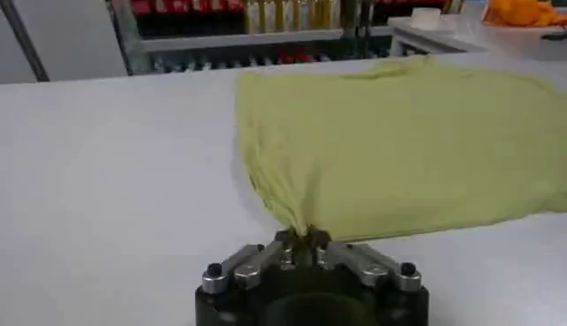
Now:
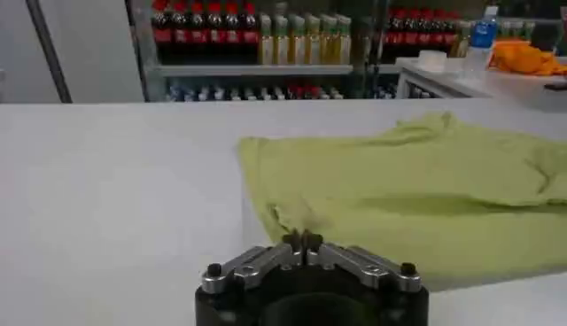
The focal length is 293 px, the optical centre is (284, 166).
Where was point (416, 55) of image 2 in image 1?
[409, 14]
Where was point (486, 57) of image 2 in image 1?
[482, 10]
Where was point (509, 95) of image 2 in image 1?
[507, 48]
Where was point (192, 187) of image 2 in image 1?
[185, 156]
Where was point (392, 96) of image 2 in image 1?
[383, 57]
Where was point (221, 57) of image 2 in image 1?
[206, 27]
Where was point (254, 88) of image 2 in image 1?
[243, 60]
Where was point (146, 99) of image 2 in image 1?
[129, 74]
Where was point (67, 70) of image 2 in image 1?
[44, 51]
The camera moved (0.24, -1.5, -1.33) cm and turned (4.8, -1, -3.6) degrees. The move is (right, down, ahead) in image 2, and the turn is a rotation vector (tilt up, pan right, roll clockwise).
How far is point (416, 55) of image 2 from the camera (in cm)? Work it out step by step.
Match in image 1: (409, 14)
Lens distortion: small
Corrected for the turn = (409, 14) rotated by (-4.8, 1, 3.6) degrees = (419, 51)
Parallax in y = 51 - 55 = -4 px, too small to triangulate
Depth ≈ 144.5 cm
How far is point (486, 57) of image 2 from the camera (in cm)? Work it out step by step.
Match in image 1: (482, 10)
Lens distortion: small
Corrected for the turn = (482, 10) rotated by (-4.8, 1, 3.6) degrees = (490, 51)
Parallax in y = 51 - 57 = -6 px, too small to triangulate
Depth ≈ 93.3 cm
